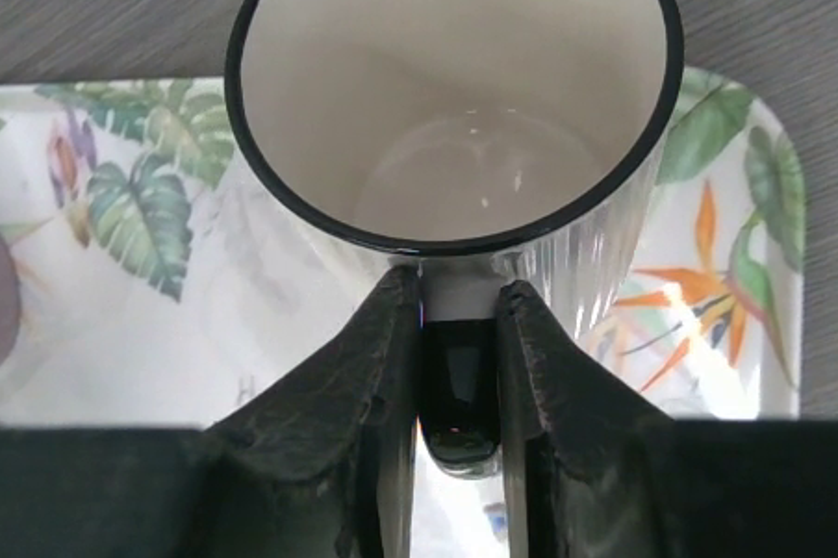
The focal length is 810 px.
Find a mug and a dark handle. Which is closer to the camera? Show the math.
Mug: at (455, 65), depth ≈ 19.1 cm
Dark handle: at (455, 395), depth ≈ 13.3 cm
Depths: 13.3 < 19.1
Closer: dark handle
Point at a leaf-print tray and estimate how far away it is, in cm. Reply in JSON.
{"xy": [182, 297], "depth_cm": 35.0}
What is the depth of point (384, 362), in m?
0.100
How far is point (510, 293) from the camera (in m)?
0.131
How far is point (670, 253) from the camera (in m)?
0.283
